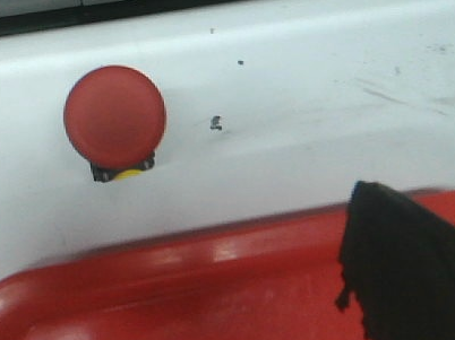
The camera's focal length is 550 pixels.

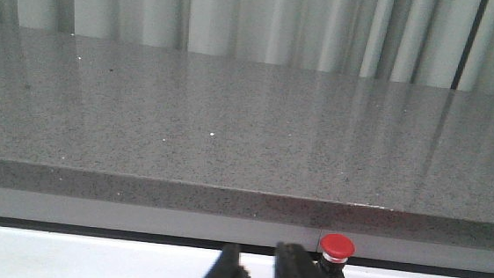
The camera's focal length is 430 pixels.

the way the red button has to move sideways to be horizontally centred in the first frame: right.
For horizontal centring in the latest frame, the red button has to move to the left.
